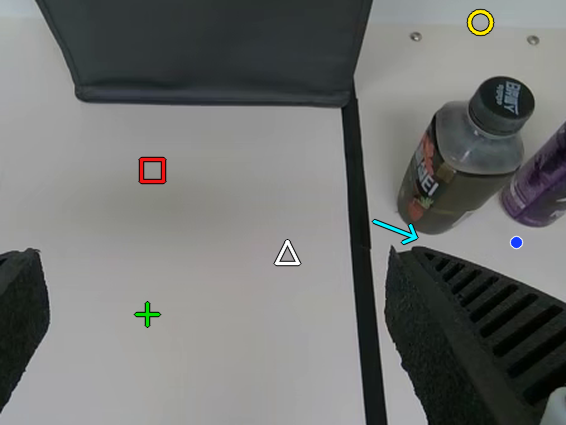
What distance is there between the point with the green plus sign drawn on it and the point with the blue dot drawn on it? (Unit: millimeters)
~360 mm
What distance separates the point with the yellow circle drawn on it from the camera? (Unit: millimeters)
~630 mm
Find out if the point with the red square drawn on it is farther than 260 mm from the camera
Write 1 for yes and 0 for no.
1
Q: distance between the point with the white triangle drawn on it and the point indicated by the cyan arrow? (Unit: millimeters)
~126 mm
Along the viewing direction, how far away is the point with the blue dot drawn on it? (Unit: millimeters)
~497 mm
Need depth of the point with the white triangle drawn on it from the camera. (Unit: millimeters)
~472 mm
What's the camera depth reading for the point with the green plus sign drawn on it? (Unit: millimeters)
~434 mm
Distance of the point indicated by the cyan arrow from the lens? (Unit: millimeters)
~491 mm
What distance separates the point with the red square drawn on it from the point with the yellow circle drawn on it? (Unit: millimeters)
~440 mm
